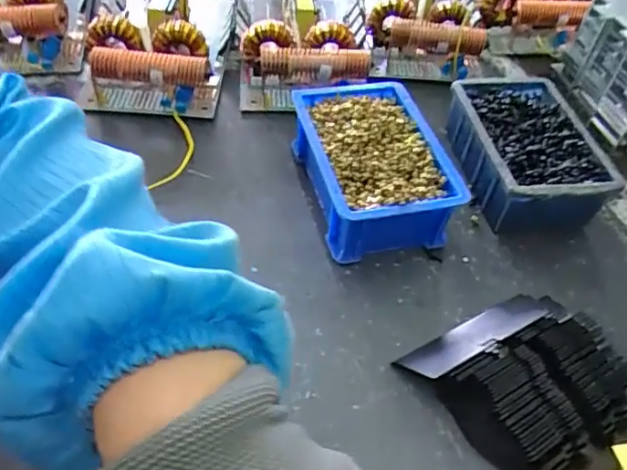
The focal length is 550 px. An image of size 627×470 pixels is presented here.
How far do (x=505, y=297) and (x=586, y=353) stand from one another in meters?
0.069

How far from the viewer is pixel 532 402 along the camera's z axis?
0.321m

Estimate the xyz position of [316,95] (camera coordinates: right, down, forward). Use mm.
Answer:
(2, -116, 460)

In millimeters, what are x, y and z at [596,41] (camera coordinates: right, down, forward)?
(295, -201, 576)

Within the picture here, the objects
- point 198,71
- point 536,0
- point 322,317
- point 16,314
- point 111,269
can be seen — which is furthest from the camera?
point 536,0

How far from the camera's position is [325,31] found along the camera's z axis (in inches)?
21.35

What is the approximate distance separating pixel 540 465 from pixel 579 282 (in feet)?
0.568

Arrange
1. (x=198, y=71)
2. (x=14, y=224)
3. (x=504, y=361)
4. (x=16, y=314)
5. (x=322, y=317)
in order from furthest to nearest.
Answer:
(x=198, y=71) → (x=322, y=317) → (x=504, y=361) → (x=14, y=224) → (x=16, y=314)

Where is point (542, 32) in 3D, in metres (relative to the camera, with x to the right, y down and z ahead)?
(0.294, -0.260, 0.709)

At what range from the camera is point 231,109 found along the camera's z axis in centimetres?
51.7

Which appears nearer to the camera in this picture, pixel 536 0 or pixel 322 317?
pixel 322 317

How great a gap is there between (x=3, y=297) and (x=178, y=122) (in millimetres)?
309

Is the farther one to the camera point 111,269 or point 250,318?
point 250,318

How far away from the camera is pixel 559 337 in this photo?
354 mm

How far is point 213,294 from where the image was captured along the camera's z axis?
184 mm

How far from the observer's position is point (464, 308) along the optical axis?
1.296ft

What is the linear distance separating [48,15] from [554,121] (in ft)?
1.561

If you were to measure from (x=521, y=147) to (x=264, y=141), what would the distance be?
22.0cm

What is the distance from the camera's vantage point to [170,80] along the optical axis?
0.484 meters

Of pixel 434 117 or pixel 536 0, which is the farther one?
pixel 536 0

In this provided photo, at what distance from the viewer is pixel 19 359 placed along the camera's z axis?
0.158 meters

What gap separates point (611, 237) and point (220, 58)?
1.301 feet

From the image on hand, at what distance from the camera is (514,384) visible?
12.79 inches
